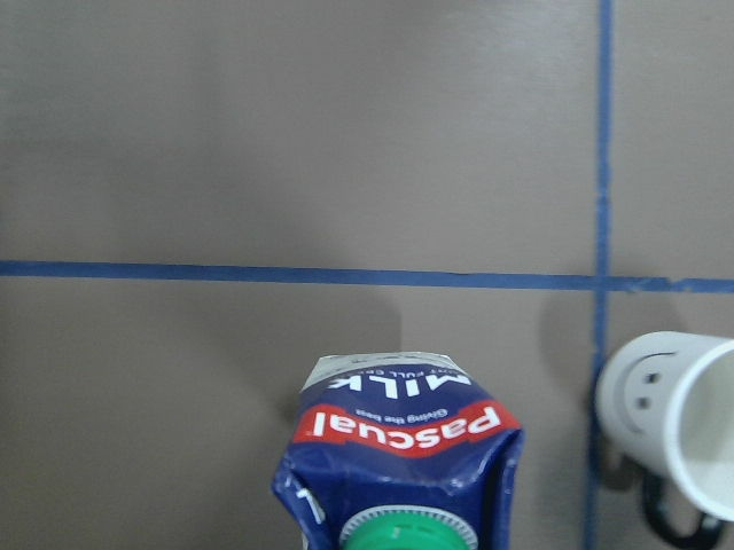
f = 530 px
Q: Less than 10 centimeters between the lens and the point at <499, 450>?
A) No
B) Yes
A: A
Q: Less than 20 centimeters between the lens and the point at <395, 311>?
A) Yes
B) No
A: B
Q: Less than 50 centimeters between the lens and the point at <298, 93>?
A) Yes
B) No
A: A
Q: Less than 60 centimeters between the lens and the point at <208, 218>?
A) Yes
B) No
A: A
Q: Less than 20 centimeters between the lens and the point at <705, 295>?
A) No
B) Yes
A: A
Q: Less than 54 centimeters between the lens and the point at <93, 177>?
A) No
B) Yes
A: B
